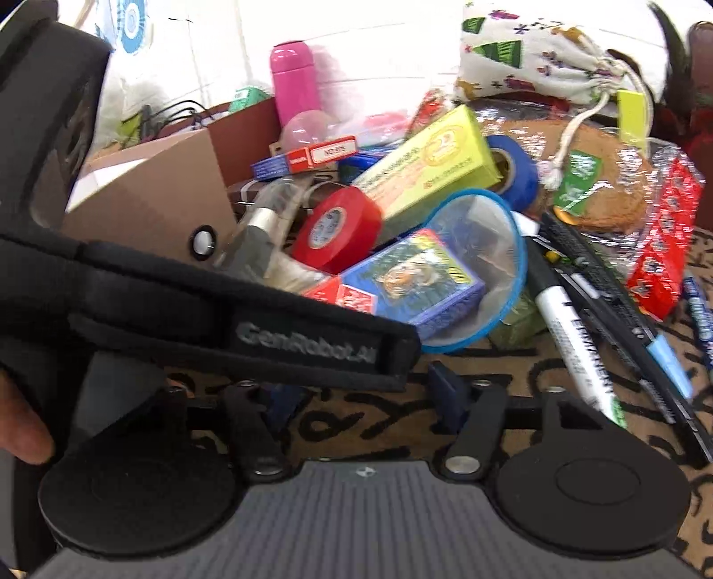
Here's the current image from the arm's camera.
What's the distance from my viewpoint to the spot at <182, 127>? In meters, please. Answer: Maybe 0.490 m.
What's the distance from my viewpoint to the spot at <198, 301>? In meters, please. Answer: Maybe 0.062 m.
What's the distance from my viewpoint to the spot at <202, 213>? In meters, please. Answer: Maybe 0.215 m.
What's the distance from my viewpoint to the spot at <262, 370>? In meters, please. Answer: Maybe 0.071 m.
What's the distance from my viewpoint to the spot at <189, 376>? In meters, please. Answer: Maybe 0.188 m.
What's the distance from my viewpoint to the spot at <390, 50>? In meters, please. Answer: Maybe 0.357 m.
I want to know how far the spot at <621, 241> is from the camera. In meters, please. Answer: I'd say 0.156 m.
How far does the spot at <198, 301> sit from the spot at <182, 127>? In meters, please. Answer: Roughly 0.601 m.
